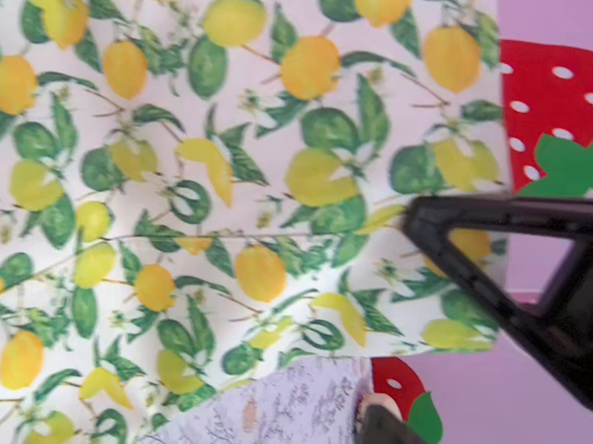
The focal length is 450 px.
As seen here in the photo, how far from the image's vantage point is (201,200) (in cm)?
20.0

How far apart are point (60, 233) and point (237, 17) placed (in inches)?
4.64

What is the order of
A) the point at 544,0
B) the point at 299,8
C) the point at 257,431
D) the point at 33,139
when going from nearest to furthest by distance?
the point at 33,139
the point at 299,8
the point at 257,431
the point at 544,0

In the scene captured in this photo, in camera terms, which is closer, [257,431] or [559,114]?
[257,431]

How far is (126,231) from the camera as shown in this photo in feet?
0.68

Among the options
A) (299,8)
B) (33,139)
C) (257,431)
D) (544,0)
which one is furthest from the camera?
(544,0)

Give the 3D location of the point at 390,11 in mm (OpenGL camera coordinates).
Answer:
(35, 79, -191)

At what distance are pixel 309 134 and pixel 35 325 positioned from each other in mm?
138

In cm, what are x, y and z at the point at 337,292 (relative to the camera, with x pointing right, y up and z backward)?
(1.4, -2.8, -21.1)

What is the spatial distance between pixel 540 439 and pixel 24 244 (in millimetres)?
584

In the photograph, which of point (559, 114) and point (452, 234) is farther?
point (559, 114)

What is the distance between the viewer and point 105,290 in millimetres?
206

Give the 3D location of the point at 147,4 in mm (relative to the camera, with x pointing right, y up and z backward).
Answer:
(-63, 90, -180)

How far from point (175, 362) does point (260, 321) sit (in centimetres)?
5.0

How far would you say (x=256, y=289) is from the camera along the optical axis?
0.21 meters

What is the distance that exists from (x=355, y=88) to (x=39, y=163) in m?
0.14

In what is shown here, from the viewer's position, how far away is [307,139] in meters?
0.20

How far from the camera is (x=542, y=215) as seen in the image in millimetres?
186

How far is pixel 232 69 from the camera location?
0.617 ft

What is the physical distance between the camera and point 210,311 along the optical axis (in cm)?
21.5

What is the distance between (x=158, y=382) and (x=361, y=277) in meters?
0.11

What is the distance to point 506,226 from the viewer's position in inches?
7.41

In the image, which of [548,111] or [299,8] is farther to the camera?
[548,111]
